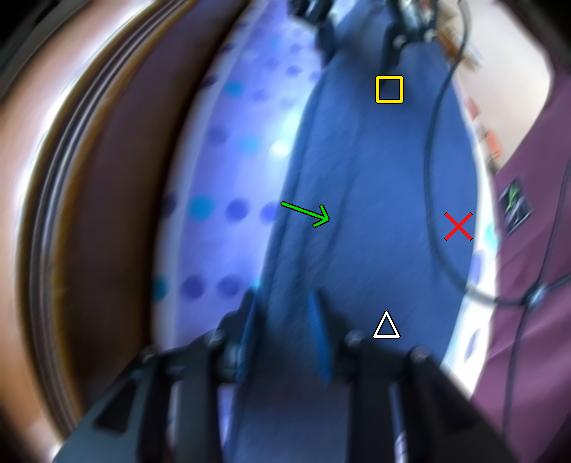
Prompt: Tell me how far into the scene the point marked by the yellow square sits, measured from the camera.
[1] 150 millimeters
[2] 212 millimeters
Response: [1]

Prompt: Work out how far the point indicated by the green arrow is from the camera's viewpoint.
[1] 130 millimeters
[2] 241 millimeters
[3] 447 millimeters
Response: [1]

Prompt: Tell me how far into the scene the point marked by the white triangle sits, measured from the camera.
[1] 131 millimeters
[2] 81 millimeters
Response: [1]

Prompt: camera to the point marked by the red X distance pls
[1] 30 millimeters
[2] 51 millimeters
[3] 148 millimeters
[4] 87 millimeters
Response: [3]

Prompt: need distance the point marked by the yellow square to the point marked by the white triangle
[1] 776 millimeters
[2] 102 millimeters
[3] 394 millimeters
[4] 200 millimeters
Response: [4]

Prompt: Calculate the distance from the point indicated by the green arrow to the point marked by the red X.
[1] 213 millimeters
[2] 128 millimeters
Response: [2]

